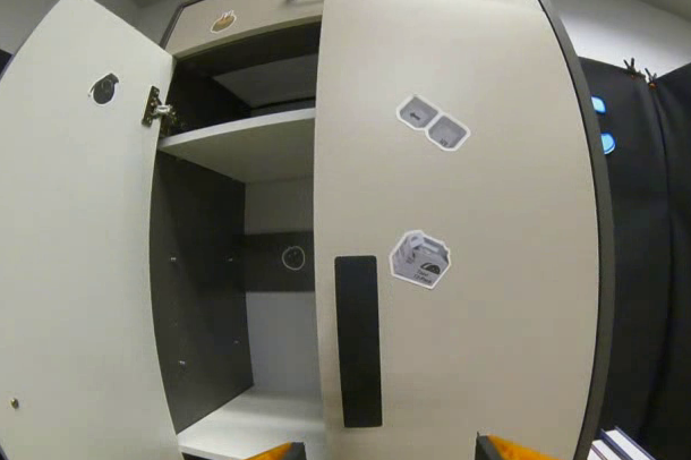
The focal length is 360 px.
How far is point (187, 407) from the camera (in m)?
0.434
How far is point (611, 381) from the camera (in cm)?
86.8
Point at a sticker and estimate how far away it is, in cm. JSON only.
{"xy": [419, 257], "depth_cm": 28.5}
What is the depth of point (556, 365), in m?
0.287
